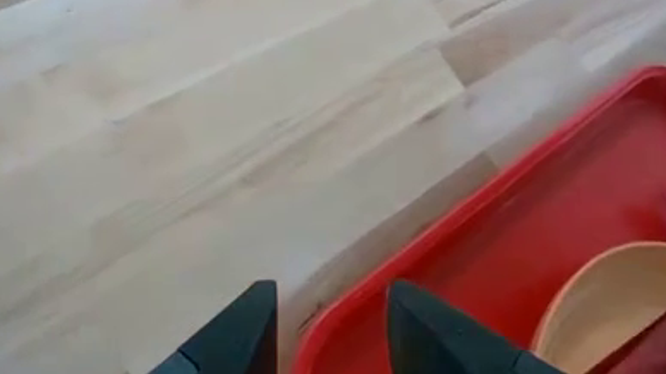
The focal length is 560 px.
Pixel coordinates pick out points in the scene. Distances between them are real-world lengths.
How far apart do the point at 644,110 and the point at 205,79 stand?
14.51 inches

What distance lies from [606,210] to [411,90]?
0.178 meters

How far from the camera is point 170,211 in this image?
0.309 m

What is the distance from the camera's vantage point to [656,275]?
1.320 feet

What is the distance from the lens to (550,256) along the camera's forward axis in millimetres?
402

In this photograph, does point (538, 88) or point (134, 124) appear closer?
point (134, 124)

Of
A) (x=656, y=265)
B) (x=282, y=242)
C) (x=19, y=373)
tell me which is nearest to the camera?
(x=19, y=373)

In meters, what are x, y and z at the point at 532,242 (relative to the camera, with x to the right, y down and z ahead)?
(0.139, 0.039, 0.400)

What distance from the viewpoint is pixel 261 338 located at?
0.078 meters

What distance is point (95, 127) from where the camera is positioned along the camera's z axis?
0.307 metres

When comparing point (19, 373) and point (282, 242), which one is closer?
point (19, 373)

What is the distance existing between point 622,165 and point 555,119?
0.222 feet

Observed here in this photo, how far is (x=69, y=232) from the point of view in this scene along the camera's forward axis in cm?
28.5

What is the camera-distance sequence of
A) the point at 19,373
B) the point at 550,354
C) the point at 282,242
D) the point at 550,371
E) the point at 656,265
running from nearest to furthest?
the point at 550,371 → the point at 19,373 → the point at 282,242 → the point at 550,354 → the point at 656,265

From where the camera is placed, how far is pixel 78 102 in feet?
1.011

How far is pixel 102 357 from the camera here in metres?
0.273

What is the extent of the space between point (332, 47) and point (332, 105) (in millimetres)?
44

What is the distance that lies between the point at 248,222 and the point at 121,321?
0.296 ft

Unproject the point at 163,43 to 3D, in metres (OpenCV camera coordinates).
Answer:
(-0.105, -0.089, 0.340)

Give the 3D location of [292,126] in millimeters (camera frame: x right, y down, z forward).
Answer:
(-27, -39, 356)

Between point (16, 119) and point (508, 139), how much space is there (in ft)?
1.078

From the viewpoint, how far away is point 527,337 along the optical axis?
0.373 metres

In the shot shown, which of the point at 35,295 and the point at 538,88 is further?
the point at 538,88
